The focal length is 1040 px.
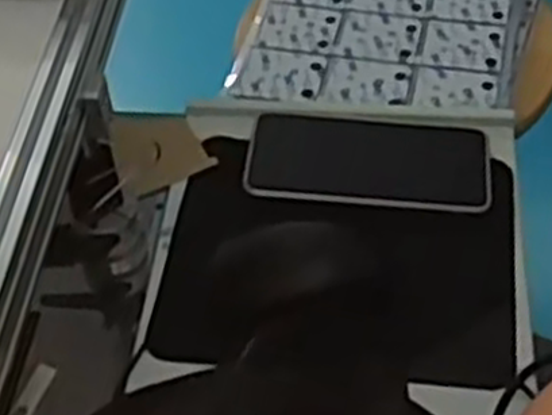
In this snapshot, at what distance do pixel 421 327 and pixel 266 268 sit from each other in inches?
3.96

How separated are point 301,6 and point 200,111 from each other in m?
0.208

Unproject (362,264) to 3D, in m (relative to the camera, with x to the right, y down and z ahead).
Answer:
(0.053, 0.034, 0.639)

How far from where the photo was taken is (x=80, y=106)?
0.573 m

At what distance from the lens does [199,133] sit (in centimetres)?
73.8

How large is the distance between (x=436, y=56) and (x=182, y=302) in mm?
338

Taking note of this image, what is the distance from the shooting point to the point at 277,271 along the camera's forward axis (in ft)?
2.090

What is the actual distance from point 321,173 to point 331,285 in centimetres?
8.6

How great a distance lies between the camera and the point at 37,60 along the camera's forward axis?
56.8 centimetres

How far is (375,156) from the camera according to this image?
27.25 inches

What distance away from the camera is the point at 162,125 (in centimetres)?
74.7

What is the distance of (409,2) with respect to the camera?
35.51 inches

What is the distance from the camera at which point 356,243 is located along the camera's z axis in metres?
0.644

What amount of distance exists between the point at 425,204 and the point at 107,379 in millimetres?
249

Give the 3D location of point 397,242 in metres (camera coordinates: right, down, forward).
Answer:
(0.077, 0.021, 0.652)

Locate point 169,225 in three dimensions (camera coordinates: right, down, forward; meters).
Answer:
(-0.069, 0.011, 0.689)

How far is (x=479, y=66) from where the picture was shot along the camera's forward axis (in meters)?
0.846
